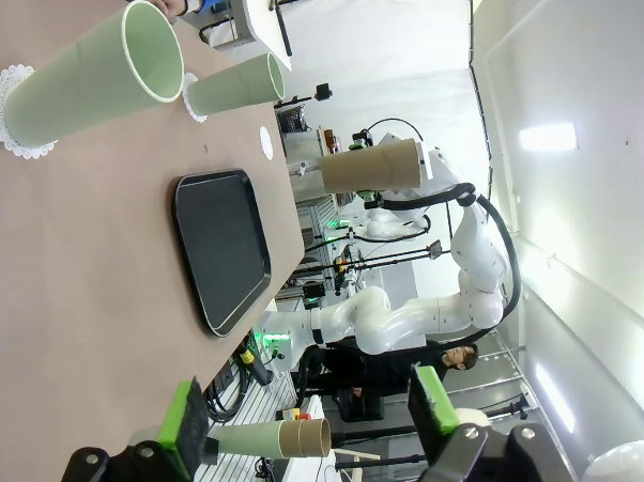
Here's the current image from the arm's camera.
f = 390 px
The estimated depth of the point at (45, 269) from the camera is 11 in.
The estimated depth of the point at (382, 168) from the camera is 25 in.
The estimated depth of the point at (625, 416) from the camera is 85 in.
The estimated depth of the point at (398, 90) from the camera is 132 in.
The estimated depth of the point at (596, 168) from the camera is 95 in.
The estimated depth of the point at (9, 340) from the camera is 9 in.
